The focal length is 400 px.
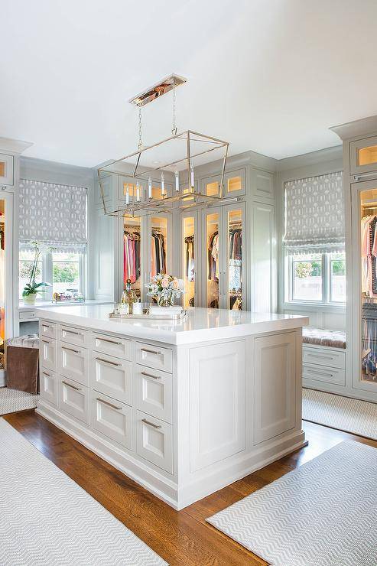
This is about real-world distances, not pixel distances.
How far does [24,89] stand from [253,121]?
2170 mm

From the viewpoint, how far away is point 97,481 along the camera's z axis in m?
2.46

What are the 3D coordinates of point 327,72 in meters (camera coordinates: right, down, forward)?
(1.07, -1.62, 3.09)

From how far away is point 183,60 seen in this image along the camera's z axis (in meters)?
2.88

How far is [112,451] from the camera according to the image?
8.83 ft

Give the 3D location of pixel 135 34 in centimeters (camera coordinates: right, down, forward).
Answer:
(-34, -159, 256)

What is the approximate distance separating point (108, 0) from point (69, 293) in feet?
12.9

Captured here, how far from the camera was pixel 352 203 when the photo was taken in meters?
4.19

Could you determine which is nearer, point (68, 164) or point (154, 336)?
point (154, 336)

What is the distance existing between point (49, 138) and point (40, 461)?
3.42 metres

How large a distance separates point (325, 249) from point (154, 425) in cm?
362

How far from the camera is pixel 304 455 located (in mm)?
2811

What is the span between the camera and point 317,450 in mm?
2881

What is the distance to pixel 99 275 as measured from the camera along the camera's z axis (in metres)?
5.85

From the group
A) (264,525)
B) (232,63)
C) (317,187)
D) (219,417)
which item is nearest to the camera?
(264,525)

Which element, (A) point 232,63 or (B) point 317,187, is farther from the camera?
(B) point 317,187

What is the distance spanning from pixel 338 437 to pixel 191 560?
1.76 metres

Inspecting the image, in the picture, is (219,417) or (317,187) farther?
(317,187)

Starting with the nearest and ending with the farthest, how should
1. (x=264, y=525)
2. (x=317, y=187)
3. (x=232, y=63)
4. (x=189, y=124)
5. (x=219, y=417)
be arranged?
(x=264, y=525), (x=219, y=417), (x=232, y=63), (x=189, y=124), (x=317, y=187)

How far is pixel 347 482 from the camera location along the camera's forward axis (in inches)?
95.7

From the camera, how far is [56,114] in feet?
12.7

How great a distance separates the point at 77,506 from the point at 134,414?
0.58 meters

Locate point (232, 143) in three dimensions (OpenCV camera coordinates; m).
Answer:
(0.53, -1.66, 4.76)
